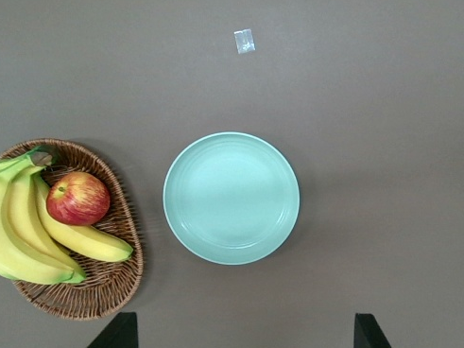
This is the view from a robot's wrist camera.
**Question:** I need the width of the plate at (231,195). Report lengths in cm.
**Answer:** 19.5 cm

**Question:** Tell me the distance between the camera and the basket. Report lengths in cm.
**Answer:** 56.4 cm

**Question:** What's the range from the camera to the plate at (231,195)? Report lengths in cm.
**Answer:** 54.7 cm

**Question:** distance the small pale scrap at (245,42) and the apple at (79,197)
Report lengths in cm.
**Answer:** 30.5 cm

